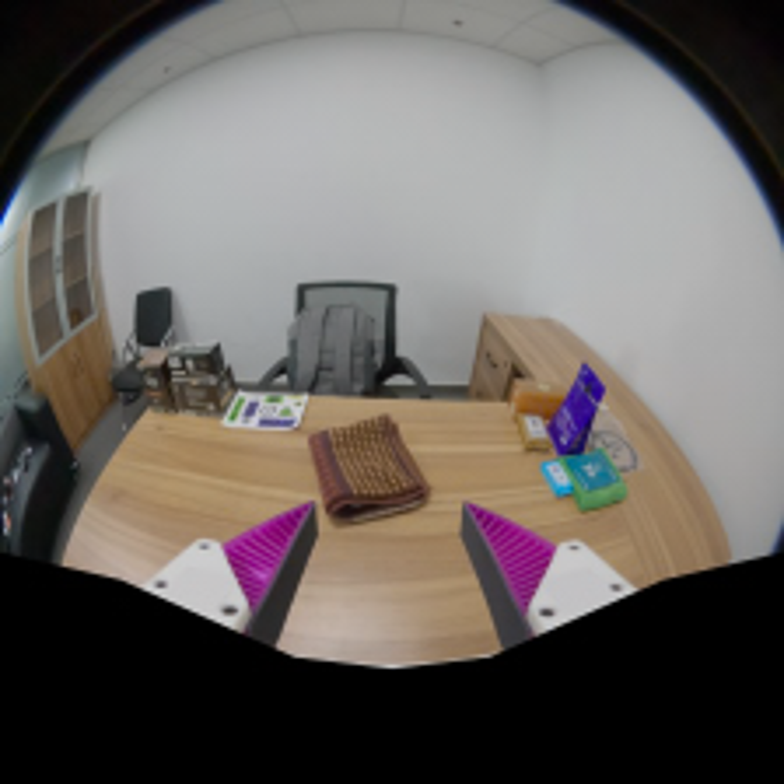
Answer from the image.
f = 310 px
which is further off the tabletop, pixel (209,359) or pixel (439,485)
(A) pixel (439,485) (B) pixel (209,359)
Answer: (B)
